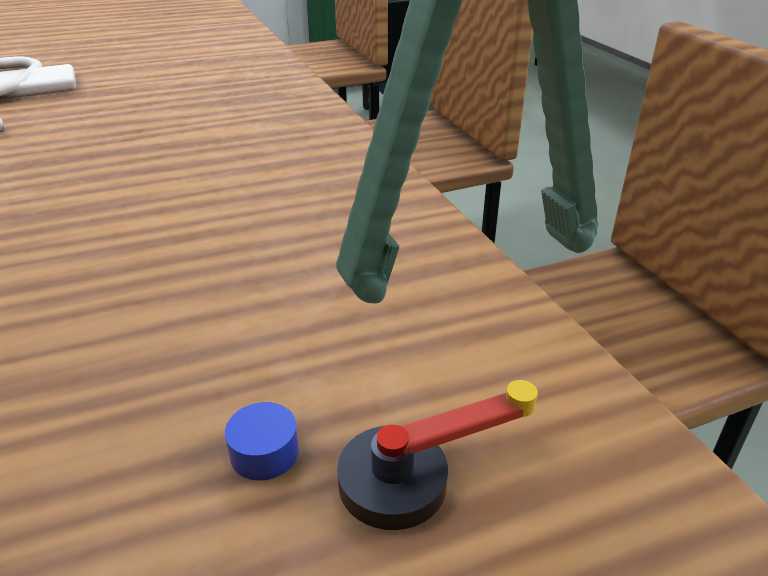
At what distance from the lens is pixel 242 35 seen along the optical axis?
72.65 inches

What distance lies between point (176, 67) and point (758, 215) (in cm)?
130.9

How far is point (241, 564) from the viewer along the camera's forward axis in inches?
21.34

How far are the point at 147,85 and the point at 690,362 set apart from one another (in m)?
1.275

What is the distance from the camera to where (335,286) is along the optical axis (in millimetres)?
861

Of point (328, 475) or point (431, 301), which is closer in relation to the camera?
point (328, 475)

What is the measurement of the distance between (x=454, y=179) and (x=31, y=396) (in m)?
1.248

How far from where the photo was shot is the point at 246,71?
5.202 feet

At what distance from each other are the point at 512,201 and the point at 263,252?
1871 millimetres

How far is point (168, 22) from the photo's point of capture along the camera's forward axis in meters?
1.963

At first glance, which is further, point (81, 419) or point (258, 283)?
point (258, 283)

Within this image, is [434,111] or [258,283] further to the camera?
[434,111]

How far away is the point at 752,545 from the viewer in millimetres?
555

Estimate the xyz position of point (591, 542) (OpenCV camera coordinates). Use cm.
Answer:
(17.5, 21.5, 55.8)

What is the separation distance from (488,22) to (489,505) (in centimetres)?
140.6

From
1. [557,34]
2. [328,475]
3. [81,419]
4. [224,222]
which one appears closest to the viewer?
[557,34]

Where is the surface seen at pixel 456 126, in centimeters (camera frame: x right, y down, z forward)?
(22.0, -49.1, 200.6)

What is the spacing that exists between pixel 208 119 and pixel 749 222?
3.337 feet

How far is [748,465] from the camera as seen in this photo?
157.0cm

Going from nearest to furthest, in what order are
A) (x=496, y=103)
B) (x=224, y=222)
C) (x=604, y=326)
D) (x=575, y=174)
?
1. (x=575, y=174)
2. (x=224, y=222)
3. (x=604, y=326)
4. (x=496, y=103)

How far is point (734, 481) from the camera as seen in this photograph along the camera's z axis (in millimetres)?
608

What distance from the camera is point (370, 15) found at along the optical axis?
7.831ft

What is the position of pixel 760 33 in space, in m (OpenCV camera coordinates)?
(1.311, -0.886, 2.298)
